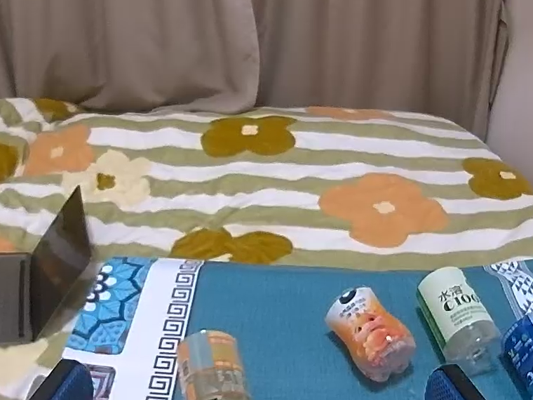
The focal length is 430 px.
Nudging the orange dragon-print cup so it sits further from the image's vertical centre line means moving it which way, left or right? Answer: right
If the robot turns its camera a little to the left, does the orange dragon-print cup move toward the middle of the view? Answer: no
